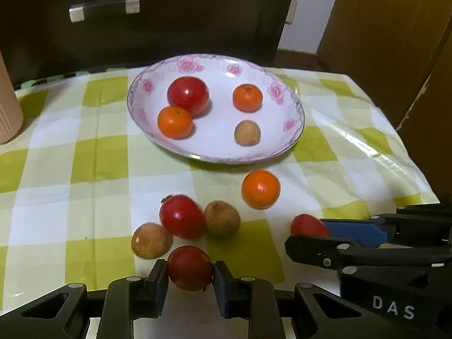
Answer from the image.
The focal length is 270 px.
Query: Could a parallel gripper set to 58 mm close around the orange @ [261, 186]? Return JSON.
Result: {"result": true}
Query: How much distance lies between the large tomato @ [188, 93] and the orange @ [261, 186], point to point in millimeters? Return JSON.
Result: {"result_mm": 118}
Query: Which is at less depth: the plate or the orange @ [261, 186]? Return JSON.
Result: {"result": "orange"}
